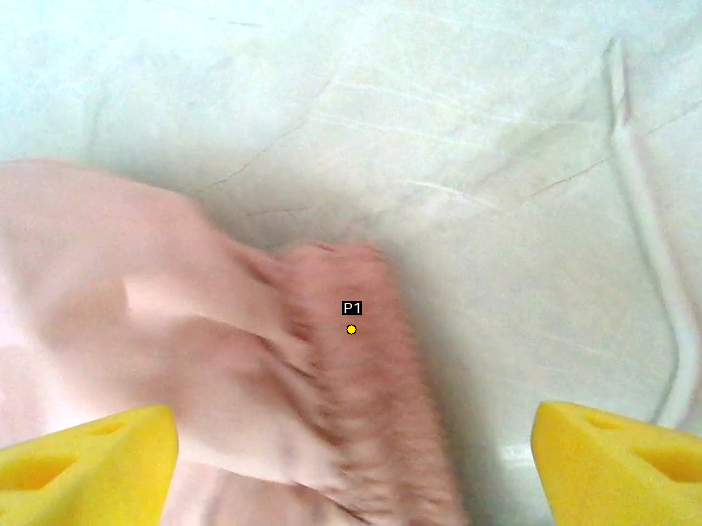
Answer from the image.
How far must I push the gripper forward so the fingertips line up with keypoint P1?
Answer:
4.0 centimeters
